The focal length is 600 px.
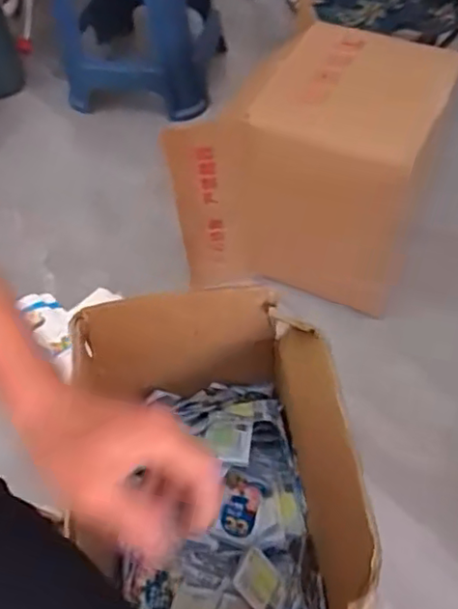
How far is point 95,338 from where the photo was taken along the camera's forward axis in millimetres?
735

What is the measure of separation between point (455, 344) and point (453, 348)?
0.012m

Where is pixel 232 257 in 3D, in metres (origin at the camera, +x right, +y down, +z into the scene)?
(0.006, -0.086, 1.094)

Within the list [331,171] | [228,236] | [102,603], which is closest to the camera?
[102,603]

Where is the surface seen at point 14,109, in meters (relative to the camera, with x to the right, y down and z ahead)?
(-0.528, -0.482, 1.500)

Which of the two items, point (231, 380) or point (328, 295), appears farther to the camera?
point (328, 295)

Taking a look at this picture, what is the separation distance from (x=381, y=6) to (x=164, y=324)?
0.939 m

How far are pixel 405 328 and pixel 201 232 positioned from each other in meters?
0.410

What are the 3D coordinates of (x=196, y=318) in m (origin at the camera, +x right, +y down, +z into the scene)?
(-0.039, 0.018, 0.731)

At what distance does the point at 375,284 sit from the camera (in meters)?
1.014

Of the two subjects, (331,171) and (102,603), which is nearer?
(102,603)

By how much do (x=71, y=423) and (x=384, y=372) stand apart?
777mm

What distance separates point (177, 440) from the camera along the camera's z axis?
385 millimetres

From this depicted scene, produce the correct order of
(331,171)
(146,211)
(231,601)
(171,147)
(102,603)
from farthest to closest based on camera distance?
(146,211)
(171,147)
(331,171)
(231,601)
(102,603)

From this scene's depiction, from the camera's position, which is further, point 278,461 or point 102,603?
point 278,461

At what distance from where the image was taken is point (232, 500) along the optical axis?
0.810m

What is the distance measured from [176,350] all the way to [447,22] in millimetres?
891

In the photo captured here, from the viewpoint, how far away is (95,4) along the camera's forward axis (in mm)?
1622

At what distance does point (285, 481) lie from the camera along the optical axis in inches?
34.63

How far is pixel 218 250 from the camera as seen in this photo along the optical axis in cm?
109.1

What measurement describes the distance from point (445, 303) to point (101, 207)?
763 millimetres

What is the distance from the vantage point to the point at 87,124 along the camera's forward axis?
149.5 centimetres

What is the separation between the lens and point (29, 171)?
141.0cm
